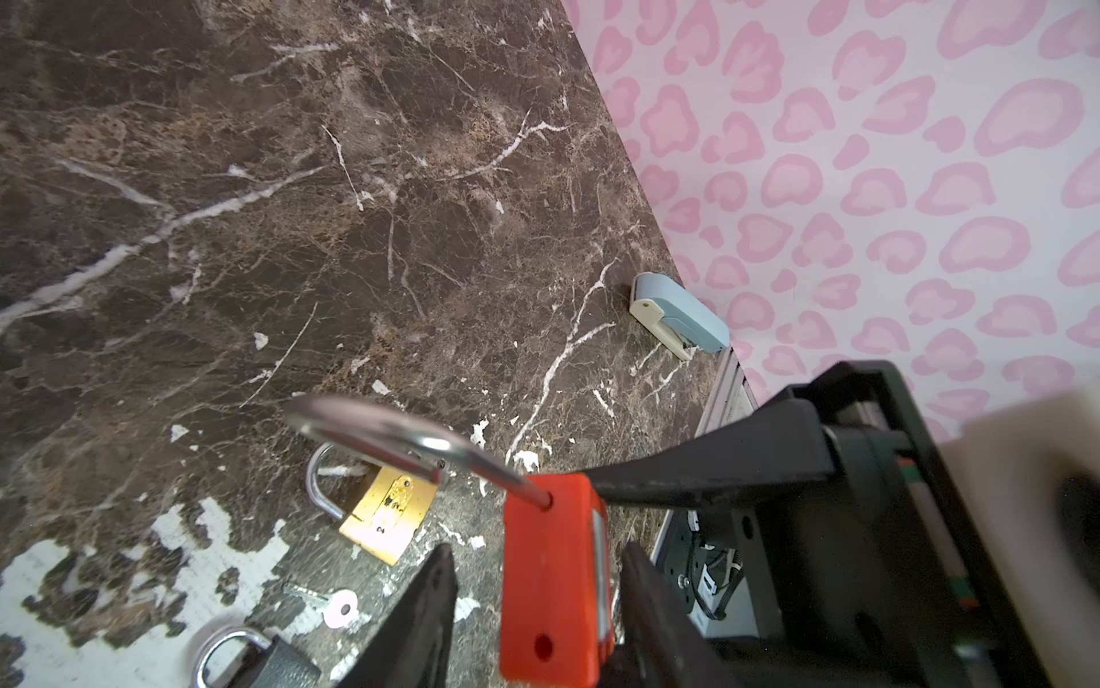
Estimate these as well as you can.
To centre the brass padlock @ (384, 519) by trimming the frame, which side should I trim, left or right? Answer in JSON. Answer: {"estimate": "right"}
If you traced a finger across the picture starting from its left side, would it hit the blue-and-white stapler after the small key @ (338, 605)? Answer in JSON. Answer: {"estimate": "yes"}
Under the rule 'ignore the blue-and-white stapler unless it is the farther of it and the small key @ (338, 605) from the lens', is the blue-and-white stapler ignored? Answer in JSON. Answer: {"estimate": "no"}
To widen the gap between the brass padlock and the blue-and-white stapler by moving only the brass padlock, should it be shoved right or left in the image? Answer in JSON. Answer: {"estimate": "left"}
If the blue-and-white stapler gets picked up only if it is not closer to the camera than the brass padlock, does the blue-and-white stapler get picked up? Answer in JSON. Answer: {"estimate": "yes"}
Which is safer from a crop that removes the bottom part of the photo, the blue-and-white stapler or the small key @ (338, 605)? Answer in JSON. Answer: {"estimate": "the blue-and-white stapler"}
